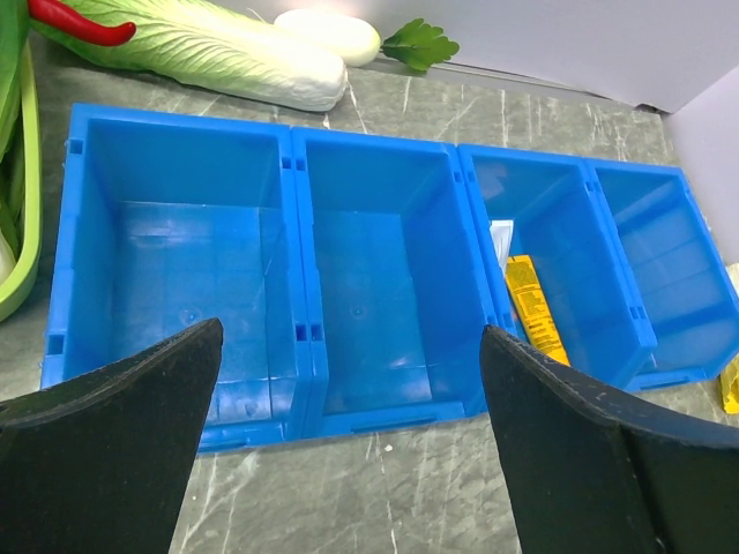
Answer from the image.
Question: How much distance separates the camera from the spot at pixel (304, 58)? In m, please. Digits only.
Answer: 0.46

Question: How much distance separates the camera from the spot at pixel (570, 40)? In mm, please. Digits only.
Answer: 631

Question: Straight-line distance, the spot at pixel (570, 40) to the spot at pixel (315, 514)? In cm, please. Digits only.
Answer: 68

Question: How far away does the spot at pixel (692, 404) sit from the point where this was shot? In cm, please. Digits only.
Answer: 55

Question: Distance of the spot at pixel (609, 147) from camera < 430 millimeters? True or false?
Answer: False

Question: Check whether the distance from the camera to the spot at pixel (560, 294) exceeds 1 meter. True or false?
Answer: False

